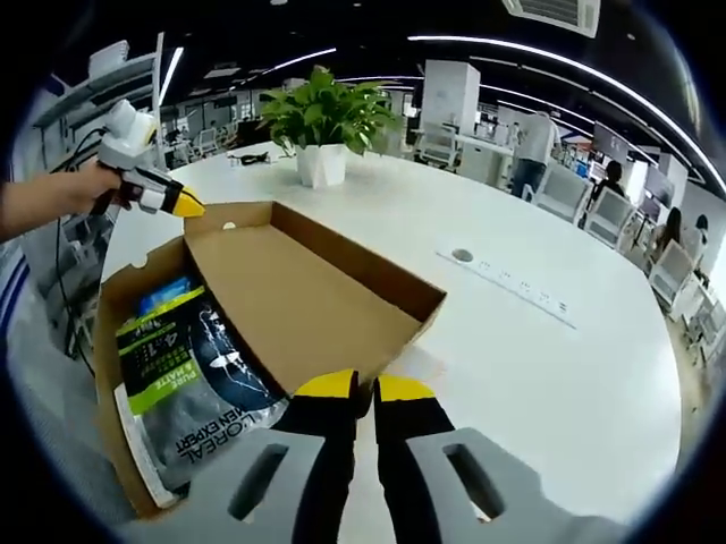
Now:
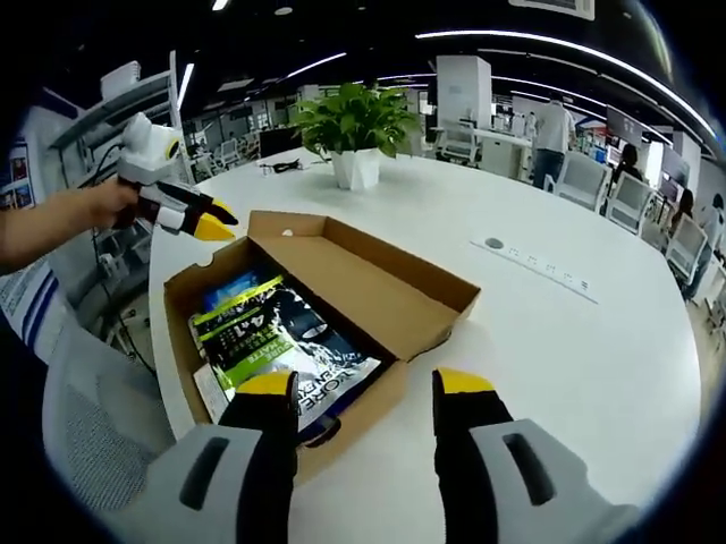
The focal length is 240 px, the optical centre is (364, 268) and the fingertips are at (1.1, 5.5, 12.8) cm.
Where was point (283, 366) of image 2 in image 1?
[188, 398]
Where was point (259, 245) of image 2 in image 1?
[189, 248]
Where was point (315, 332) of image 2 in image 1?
[225, 361]
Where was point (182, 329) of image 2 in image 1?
[111, 337]
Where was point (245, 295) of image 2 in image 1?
[166, 306]
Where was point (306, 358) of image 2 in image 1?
[211, 392]
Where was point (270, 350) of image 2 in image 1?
[176, 377]
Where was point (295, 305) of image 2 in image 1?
[211, 324]
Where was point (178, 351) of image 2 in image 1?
[102, 363]
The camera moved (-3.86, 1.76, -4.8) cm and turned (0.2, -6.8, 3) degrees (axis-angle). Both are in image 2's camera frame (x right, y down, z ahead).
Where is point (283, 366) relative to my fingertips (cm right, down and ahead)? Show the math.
Match in image 1: (188, 398)
Lens distortion: too large to triangulate
Depth by eye ≈ 17.5 cm
Right of the camera ≈ -6.5 cm
Down from the camera ≈ 8.0 cm
From the fingertips = (right, down, depth) - fingertips = (-6.5, 8.0, 17.5) - (1.1, 5.5, 12.8) = (-7.6, 2.5, 4.7) cm
Between the fingers? no
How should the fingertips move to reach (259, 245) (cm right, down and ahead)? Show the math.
Match in image 1: (189, 248)
Lens distortion: too large to triangulate
Depth by eye ≈ 30.3 cm
Right of the camera ≈ -14.3 cm
Down from the camera ≈ -3.1 cm
From the fingertips = (right, down, depth) - fingertips = (-14.3, -3.1, 30.3) - (1.1, 5.5, 12.8) = (-15.4, -8.6, 17.5) cm
Between the fingers? no
